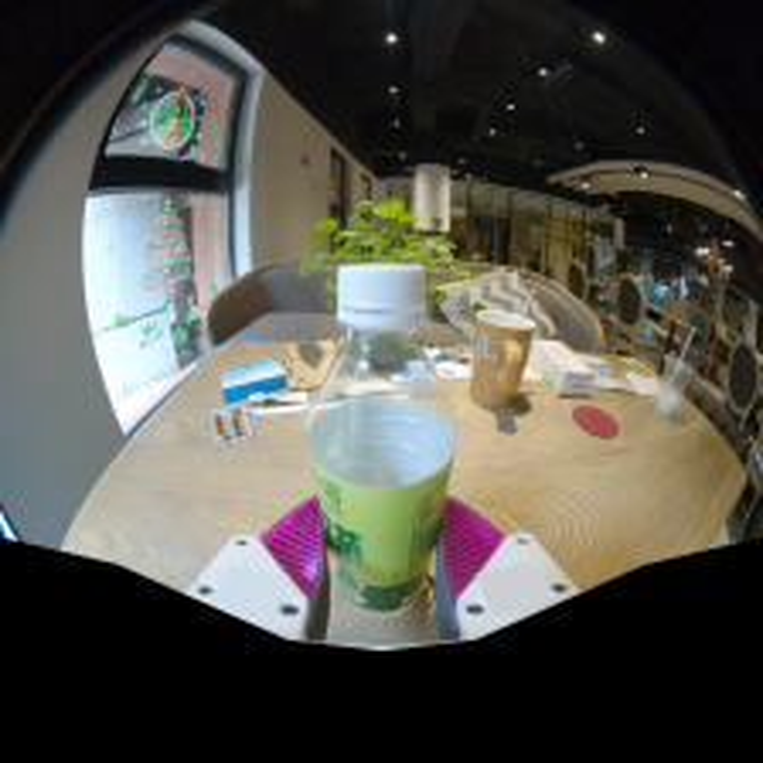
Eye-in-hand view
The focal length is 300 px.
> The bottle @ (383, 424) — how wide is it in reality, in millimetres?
48 millimetres
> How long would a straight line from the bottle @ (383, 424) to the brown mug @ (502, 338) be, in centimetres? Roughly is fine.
33 centimetres
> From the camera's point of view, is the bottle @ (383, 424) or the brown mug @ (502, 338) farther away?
The brown mug
